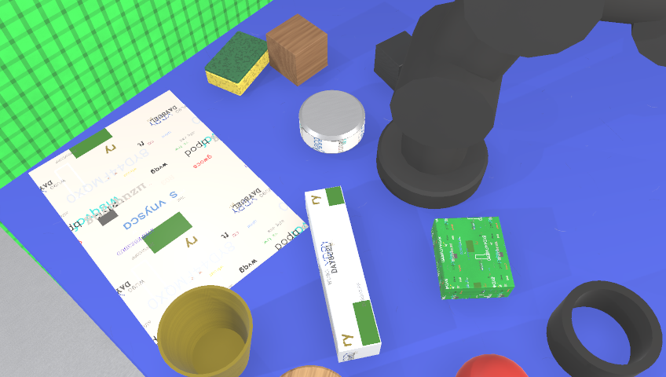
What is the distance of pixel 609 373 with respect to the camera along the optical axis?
1.711 feet

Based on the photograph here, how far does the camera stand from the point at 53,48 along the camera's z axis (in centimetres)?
81.2

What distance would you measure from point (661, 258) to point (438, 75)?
0.356 m

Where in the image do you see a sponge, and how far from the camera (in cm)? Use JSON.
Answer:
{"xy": [238, 63], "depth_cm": 76.7}

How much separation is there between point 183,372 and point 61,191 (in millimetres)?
325

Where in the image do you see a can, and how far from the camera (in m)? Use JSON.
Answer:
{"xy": [331, 121], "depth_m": 0.704}

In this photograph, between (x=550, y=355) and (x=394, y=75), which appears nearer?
(x=550, y=355)

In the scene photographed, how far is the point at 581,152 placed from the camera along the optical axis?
2.362 ft

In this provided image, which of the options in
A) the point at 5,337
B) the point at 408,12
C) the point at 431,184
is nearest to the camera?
the point at 431,184

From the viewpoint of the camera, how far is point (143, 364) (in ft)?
1.875

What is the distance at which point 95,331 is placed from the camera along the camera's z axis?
141.8cm

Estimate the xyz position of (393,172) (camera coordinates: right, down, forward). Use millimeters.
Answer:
(72, -19, 661)

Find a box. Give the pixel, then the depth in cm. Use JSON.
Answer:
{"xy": [342, 276], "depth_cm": 58.6}

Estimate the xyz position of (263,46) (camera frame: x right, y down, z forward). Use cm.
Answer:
(-9.8, -19.9, 78.5)

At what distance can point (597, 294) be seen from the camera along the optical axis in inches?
22.74

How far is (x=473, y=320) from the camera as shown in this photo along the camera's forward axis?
1.959ft

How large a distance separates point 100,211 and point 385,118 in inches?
14.92

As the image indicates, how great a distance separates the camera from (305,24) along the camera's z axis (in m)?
0.768

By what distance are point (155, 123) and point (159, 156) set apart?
5.7 centimetres

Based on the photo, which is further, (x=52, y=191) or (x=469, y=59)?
(x=52, y=191)
